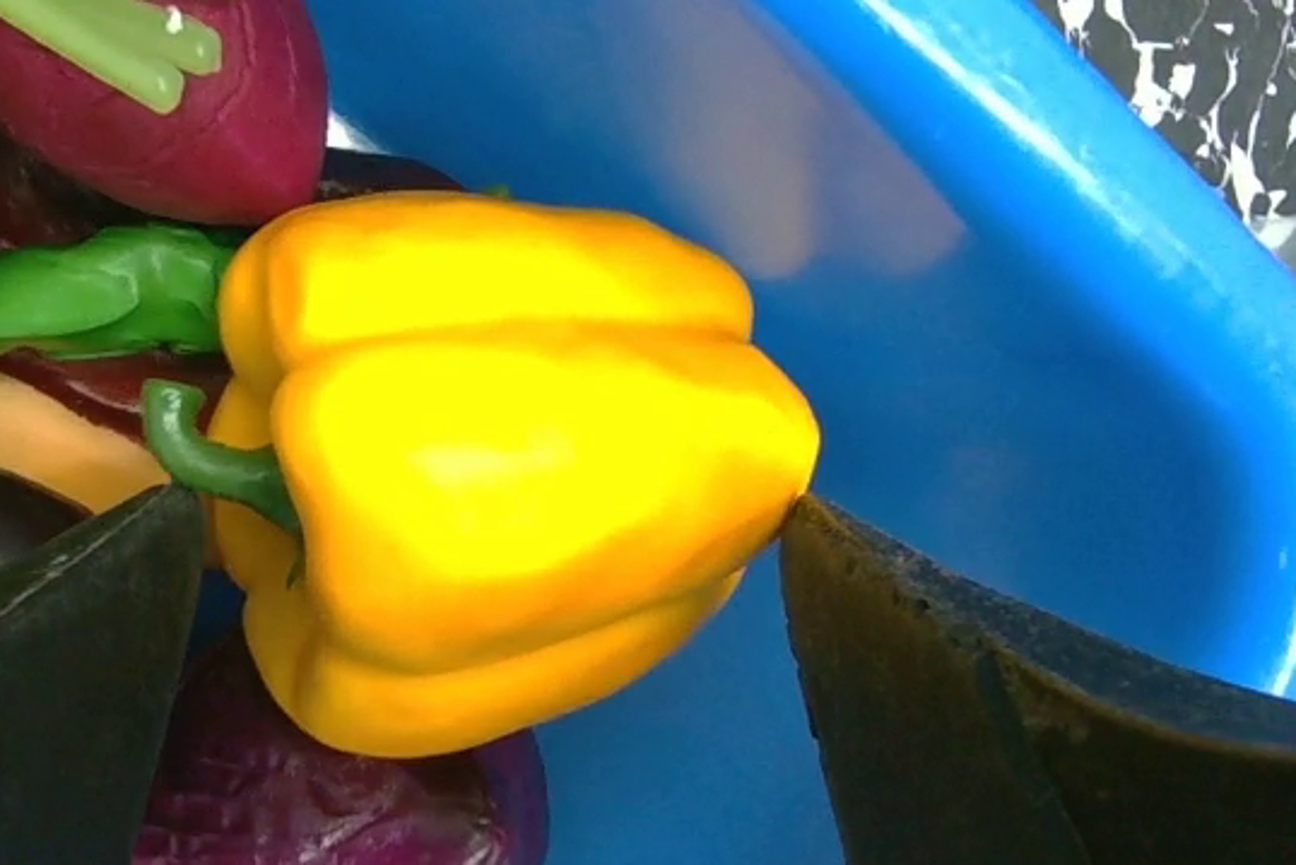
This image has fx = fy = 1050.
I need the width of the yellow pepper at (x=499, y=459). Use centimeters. 8.0 cm
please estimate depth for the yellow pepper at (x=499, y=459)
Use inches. 4.6 in
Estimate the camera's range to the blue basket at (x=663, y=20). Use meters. 0.105 m
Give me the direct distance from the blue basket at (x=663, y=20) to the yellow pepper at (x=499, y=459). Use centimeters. 4.9 cm
